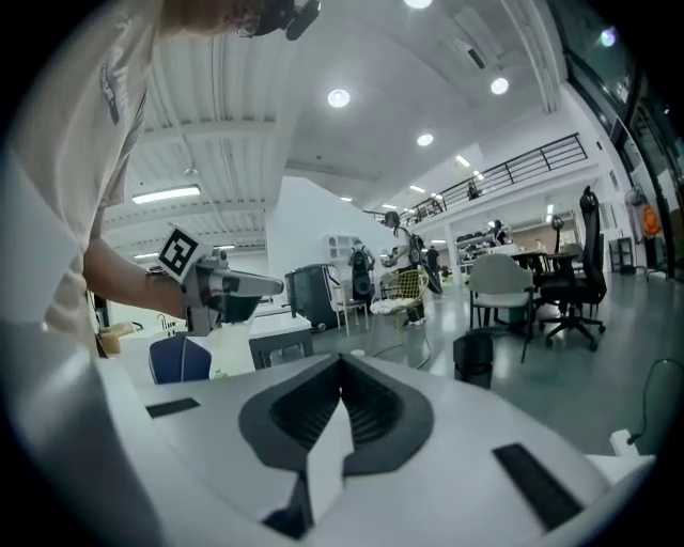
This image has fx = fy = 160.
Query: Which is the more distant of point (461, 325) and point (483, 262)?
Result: point (461, 325)
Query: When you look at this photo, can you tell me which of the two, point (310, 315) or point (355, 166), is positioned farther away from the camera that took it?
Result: point (355, 166)
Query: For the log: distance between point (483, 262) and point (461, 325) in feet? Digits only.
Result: 4.0
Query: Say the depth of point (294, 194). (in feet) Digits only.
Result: 11.2
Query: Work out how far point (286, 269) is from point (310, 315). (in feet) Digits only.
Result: 3.5
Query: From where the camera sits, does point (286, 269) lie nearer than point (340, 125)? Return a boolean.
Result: true
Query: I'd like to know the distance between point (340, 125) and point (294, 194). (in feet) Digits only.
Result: 9.4
